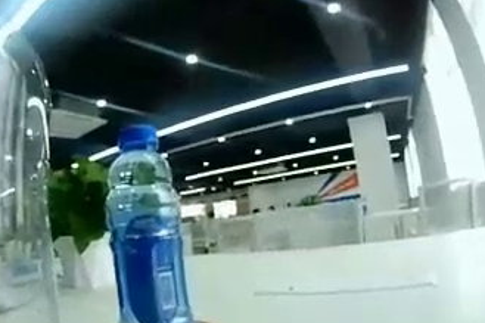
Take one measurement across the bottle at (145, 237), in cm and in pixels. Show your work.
True size ≈ 6.1 cm
Edge pixels: (111, 242), (180, 234)
Size in pixels = √((180 - 111)² + (242 - 234)²) = 69 px
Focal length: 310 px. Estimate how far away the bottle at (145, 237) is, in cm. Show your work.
Depth = focal length · true size / size in pixels = 310 · 6.1 / 69 = 27.4 cm
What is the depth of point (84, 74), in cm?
325.3
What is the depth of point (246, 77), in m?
3.825
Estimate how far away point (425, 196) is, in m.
1.786
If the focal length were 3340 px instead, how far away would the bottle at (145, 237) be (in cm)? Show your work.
Depth = focal length · true size / size in pixels = 3340 · 6.1 / 69 = 295.3 cm
